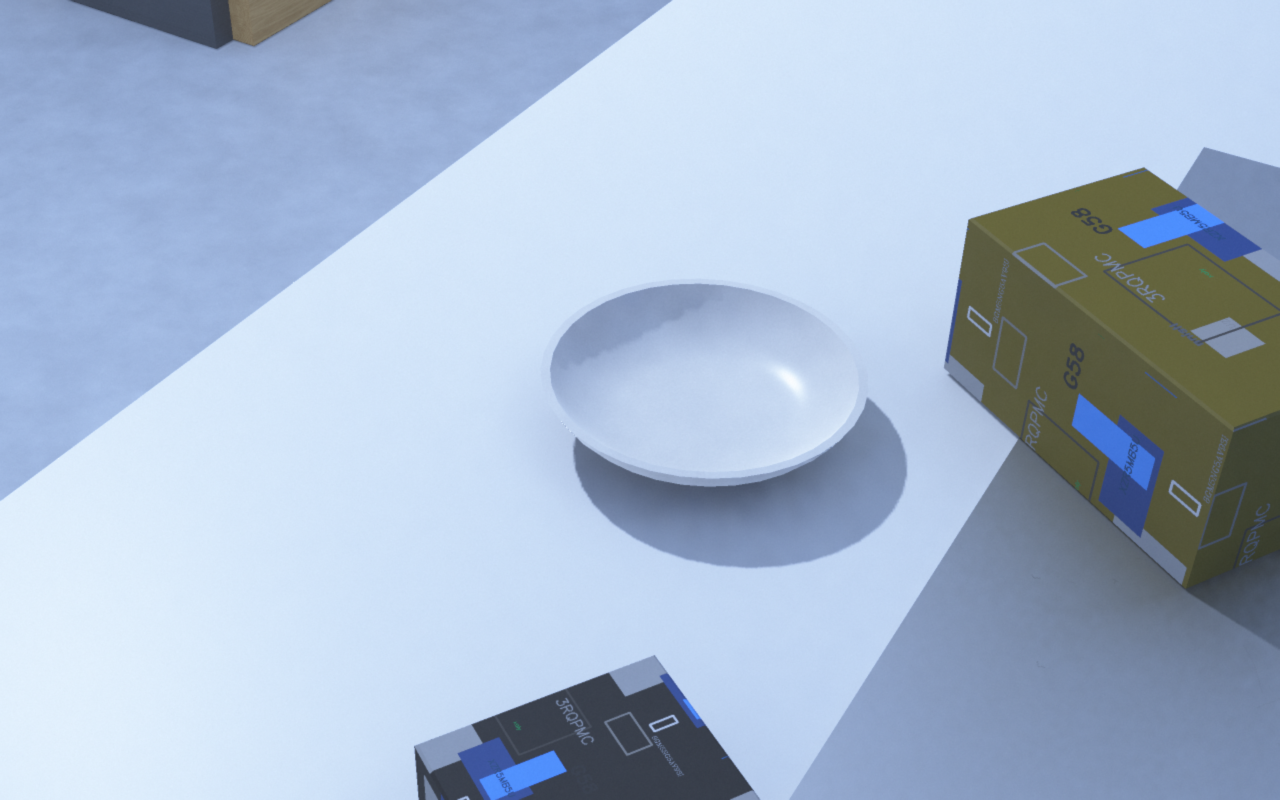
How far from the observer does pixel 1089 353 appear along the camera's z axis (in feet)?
1.74

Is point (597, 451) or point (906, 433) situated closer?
point (597, 451)

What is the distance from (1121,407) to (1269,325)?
0.05 meters

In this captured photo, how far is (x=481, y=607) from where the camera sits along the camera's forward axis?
20.03 inches

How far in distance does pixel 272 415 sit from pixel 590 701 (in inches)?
7.31

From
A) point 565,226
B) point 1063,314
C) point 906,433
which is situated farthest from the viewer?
point 565,226

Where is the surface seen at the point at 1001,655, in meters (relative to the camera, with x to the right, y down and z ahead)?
(0.102, 0.072, 0.498)

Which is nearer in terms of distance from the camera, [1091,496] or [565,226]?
[1091,496]

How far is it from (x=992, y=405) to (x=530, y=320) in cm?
16.2

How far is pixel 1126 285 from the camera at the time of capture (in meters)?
0.54

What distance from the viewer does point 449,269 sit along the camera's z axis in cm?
64.4

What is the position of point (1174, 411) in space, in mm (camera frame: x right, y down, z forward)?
(152, 3, 502)

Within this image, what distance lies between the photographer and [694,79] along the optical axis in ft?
2.50

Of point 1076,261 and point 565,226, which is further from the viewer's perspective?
point 565,226

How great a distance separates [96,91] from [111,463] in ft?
5.76

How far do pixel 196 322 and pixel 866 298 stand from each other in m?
1.29

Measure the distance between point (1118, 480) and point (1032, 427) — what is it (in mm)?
40

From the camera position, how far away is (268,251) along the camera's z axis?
1919 mm

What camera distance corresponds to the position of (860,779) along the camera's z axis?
46.1cm

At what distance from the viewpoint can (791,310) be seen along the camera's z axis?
59.6 centimetres

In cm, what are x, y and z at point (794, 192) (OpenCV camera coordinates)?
(6.1, -8.1, 69.2)

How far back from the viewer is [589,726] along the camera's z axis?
43.5 centimetres

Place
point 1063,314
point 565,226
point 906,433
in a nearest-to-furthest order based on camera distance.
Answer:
1. point 1063,314
2. point 906,433
3. point 565,226
